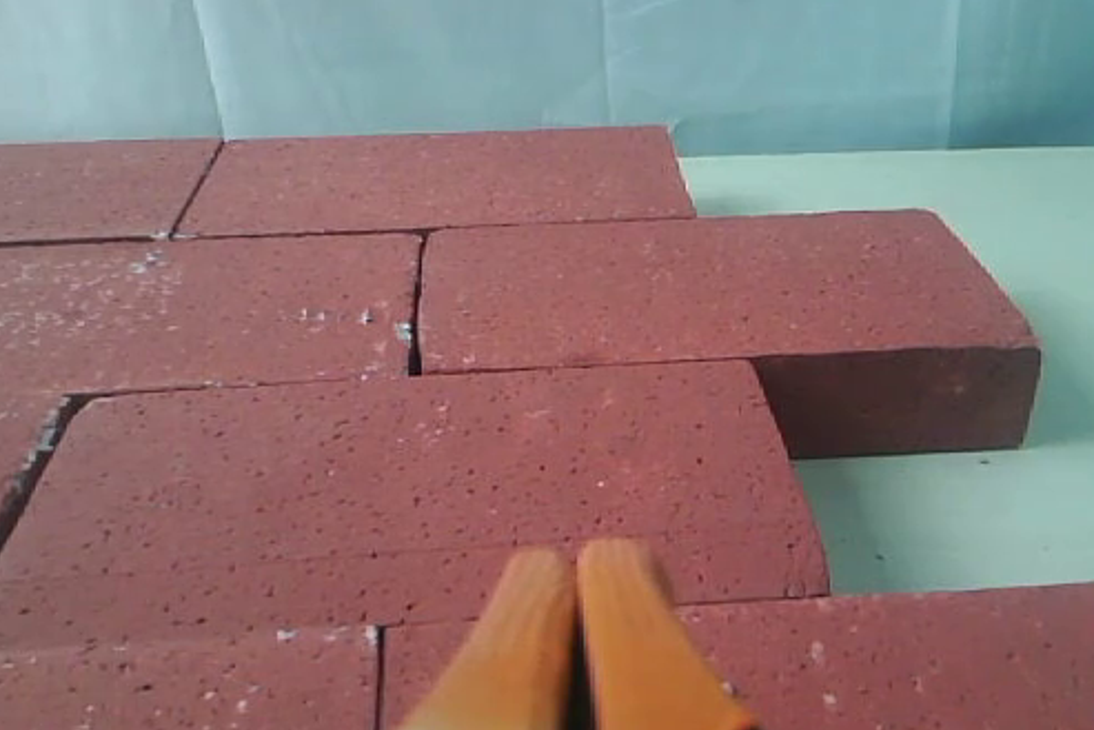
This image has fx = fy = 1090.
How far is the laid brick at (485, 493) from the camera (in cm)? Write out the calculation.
Physical size ≈ 23.7 cm
Endpoints: (17, 526), (790, 473)
Size in pixels = sqrt((790 - 17)^2 + (526 - 473)^2) = 775 px
Distance from the camera = focal length * physical size / size in pixels = 1090 * 23.7 / 775 = 33.3 cm
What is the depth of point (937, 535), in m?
0.401
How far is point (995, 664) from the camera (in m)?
0.279
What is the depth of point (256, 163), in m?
0.561
